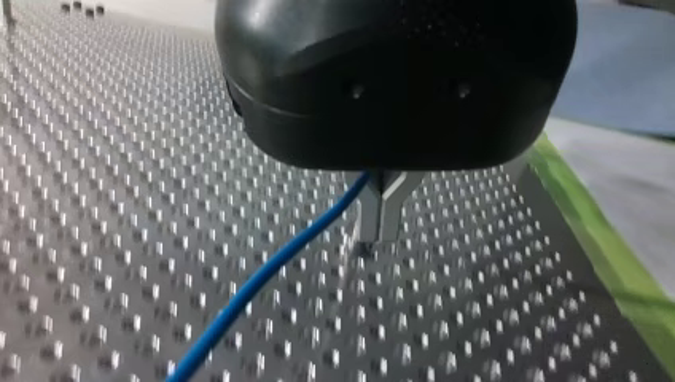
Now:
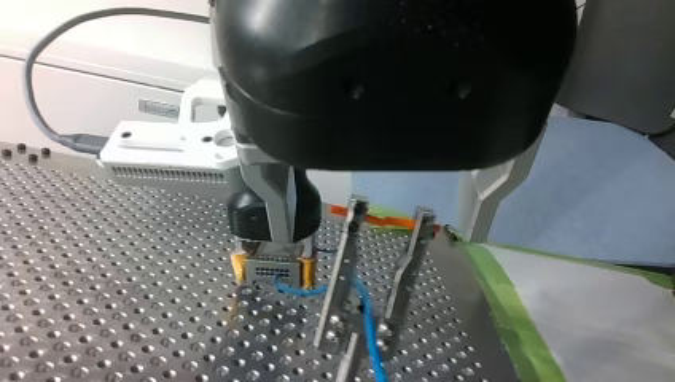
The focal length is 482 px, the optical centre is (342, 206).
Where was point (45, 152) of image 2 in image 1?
[99, 10]
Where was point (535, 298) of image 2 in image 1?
[567, 145]
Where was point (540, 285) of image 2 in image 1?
[572, 138]
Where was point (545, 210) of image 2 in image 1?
[584, 85]
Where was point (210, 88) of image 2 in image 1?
out of view
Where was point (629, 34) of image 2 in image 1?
out of view
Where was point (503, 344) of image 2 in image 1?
[532, 168]
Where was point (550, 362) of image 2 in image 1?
[575, 183]
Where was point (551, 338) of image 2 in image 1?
[578, 171]
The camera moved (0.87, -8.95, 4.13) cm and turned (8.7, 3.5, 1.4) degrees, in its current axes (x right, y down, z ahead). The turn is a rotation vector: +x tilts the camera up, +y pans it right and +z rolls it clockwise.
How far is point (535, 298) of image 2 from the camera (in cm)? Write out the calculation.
In image 1: (567, 145)
Lens distortion: small
Corrected for the turn = (567, 145) rotated by (-8.7, -3.5, -1.4) degrees = (530, 214)
Shift in y = 214 − 298 = -84 px
Pixels from centre = 214 − 206 = 8 px
Depth = (focal length × move down − pixels from centre × move ahead) ÷ shift = (482 × (-8.95) − 8 × 4.13) ÷ (-84) = (-4313.9 − 33.04) ÷ (-84) = -4346.94 ÷ (-84) = 51.7 cm
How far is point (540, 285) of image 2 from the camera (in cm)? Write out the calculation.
In image 1: (572, 138)
Lens distortion: small
Corrected for the turn = (572, 138) rotated by (-8.7, -3.5, -1.4) degrees = (534, 207)
Shift in y = 207 − 285 = -78 px
Pixels from centre = 207 − 206 = 1 px
Depth = (focal length × move down − pixels from centre × move ahead) ÷ shift = (482 × (-8.95) − 1 × 4.13) ÷ (-78) = (-4313.9 − 4.13) ÷ (-78) = -4318.03 ÷ (-78) = 55.4 cm
